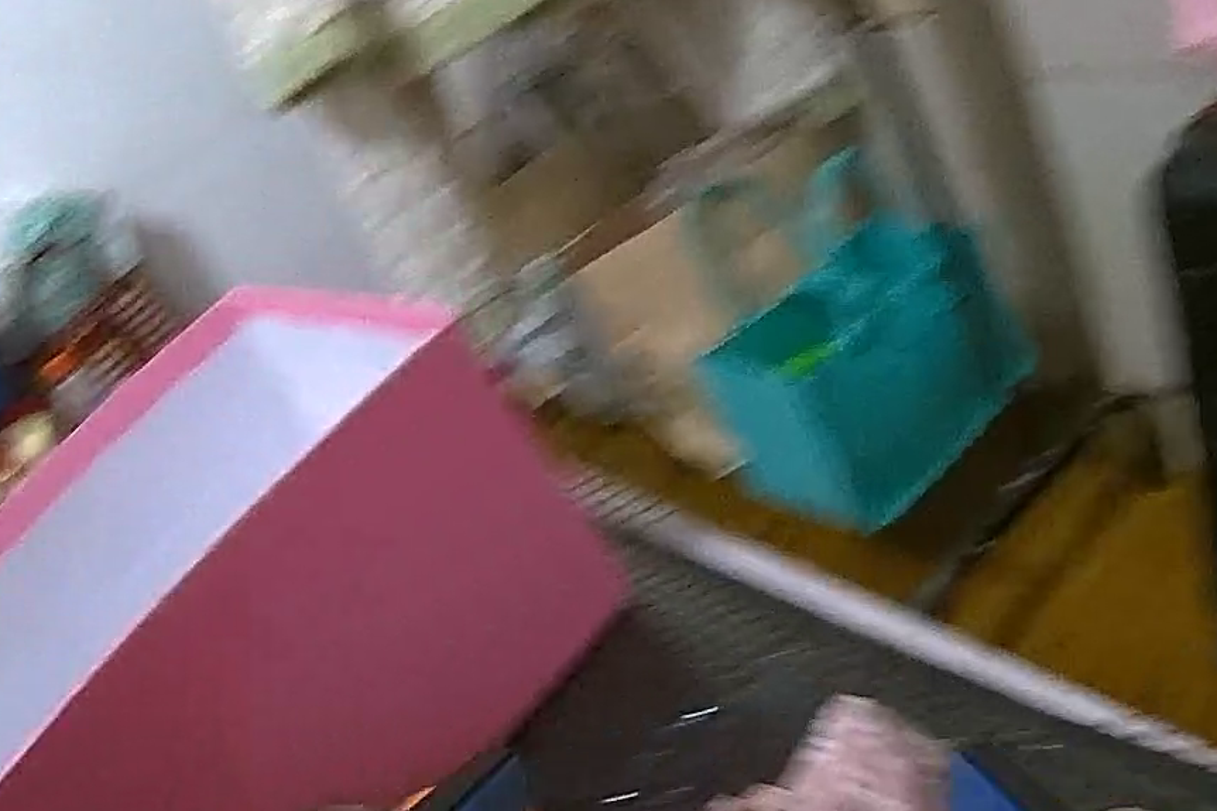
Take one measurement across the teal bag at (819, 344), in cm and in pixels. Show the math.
Actual size ≈ 31.6 cm
Endpoints: (707, 400), (980, 264)
Apparent size = sqrt((980 - 707)^2 + (400 - 264)^2) = 305 px
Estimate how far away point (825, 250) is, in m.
1.149
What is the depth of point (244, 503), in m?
0.429
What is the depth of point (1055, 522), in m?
1.152
